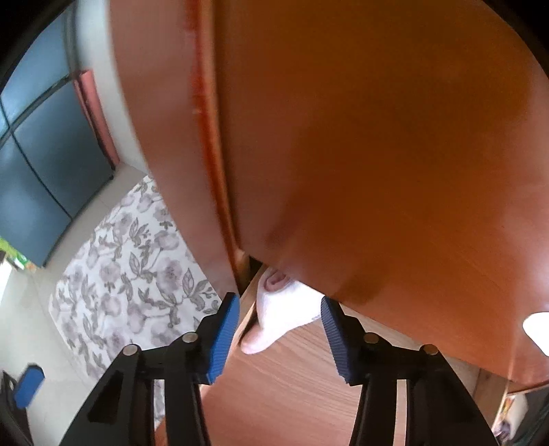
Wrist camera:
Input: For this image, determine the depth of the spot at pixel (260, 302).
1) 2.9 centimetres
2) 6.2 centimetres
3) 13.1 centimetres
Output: 3
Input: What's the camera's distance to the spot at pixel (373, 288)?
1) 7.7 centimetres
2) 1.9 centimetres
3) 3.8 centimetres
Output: 1
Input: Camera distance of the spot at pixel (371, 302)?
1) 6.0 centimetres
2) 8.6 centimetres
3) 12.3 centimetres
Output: 2
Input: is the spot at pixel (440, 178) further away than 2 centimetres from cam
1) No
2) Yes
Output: 2
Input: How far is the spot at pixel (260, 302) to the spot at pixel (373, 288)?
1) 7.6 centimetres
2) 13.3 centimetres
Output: 1
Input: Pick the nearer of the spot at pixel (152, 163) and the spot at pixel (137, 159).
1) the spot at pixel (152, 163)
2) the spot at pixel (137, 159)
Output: 1
